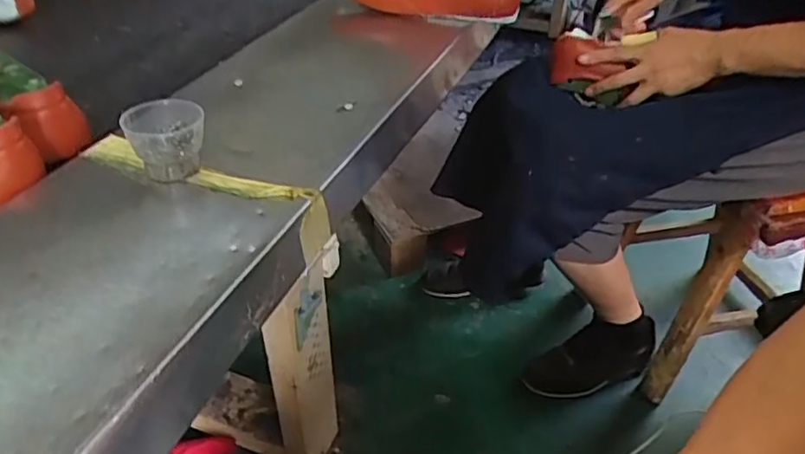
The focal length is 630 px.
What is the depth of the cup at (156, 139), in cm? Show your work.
Opposite edges: (119, 124), (204, 124)
Actual size ~ 7.0 cm
Apparent size = 204 - 119 = 85 px
Distance from the camera = focal length * actual size / apparent size = 630 * 7.0 / 85 = 51.9 cm
